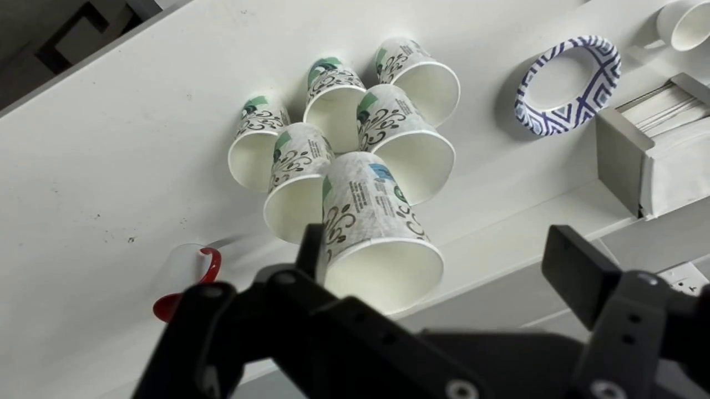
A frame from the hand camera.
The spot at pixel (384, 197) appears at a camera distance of 11.5 inches.
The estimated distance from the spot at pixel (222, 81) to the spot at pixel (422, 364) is 19.8 inches.
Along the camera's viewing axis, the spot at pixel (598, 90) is 23.5 inches out.
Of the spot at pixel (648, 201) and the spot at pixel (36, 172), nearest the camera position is the spot at pixel (36, 172).
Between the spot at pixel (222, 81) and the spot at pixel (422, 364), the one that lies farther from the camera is the spot at pixel (222, 81).
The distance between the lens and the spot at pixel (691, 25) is 21.0 inches.
